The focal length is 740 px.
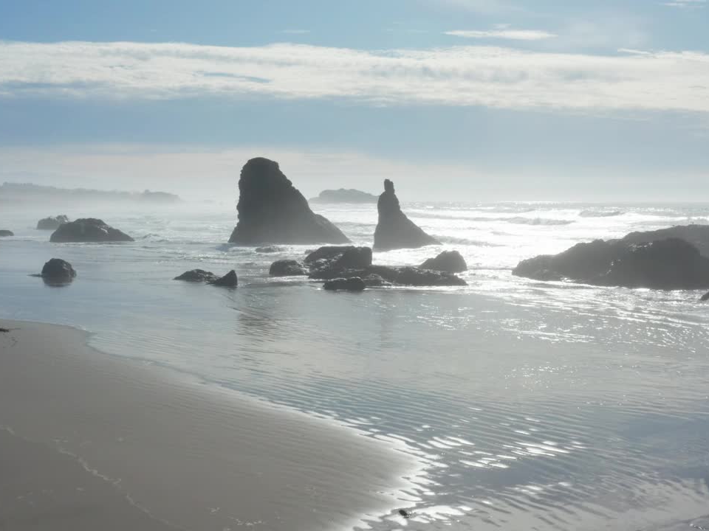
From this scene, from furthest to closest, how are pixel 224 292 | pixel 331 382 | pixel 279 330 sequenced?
pixel 224 292 > pixel 279 330 > pixel 331 382

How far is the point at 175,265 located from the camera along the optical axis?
38288 millimetres

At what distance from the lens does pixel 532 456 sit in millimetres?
8554

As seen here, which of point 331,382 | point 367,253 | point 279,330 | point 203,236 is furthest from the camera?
point 203,236

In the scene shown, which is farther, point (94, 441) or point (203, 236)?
point (203, 236)

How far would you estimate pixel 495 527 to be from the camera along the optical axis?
262 inches

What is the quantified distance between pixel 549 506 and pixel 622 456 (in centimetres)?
194

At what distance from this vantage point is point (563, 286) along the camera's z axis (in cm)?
2901

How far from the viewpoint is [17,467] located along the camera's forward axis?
7602 millimetres

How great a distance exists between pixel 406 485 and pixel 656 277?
23828 millimetres

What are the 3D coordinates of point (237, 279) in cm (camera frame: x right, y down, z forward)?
(-480, 56, 3037)

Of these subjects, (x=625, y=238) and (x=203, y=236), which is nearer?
(x=625, y=238)

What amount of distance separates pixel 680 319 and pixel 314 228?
150ft

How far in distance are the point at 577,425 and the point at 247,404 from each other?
15.1 feet

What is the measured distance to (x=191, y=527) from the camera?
639 centimetres

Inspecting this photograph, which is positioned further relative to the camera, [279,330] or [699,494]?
[279,330]

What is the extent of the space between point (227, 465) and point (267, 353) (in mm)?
6741

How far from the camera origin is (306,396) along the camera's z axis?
1130 cm

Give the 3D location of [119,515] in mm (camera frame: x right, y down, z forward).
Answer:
(-2071, 2202, 6543)

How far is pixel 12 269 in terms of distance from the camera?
3470 cm

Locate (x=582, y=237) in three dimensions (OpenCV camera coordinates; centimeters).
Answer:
(2204, -275, 7095)

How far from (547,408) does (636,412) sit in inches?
49.6

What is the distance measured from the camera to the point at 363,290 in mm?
28186
